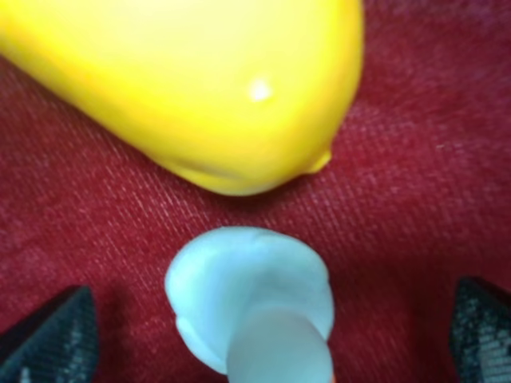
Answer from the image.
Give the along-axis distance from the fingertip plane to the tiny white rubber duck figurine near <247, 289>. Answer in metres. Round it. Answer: roughly 0.01 m
